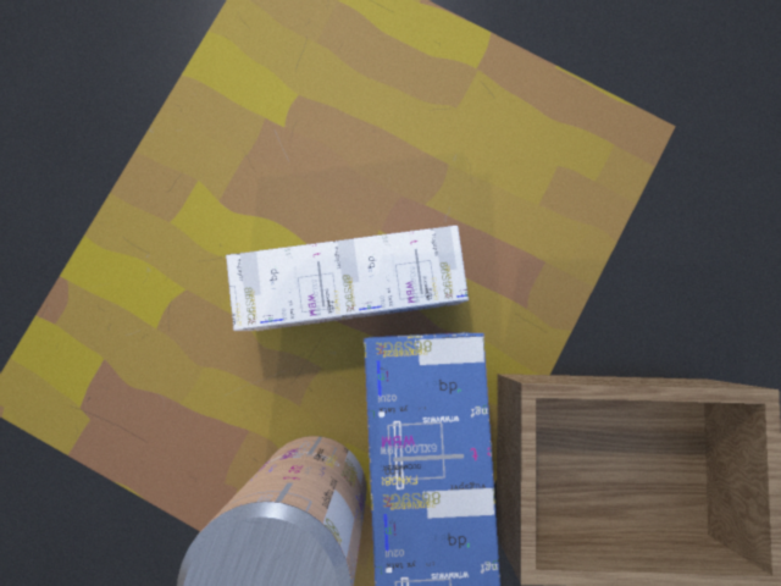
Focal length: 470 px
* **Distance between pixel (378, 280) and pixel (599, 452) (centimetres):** 17.4
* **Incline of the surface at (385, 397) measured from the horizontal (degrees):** 0
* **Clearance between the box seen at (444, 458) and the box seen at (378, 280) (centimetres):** 1.4
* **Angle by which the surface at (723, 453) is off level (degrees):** 90
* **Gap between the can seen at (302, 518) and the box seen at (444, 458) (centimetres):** 0.7
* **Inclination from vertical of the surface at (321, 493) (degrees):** 0
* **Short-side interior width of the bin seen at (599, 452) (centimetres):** 8.6
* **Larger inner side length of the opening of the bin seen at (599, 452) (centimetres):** 12.0
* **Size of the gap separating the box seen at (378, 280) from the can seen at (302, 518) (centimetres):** 7.0
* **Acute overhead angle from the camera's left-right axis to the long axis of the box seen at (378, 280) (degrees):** 7
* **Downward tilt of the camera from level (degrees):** 85
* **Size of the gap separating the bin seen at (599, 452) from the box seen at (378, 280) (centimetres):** 5.1
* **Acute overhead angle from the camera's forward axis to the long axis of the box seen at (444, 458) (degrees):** 3
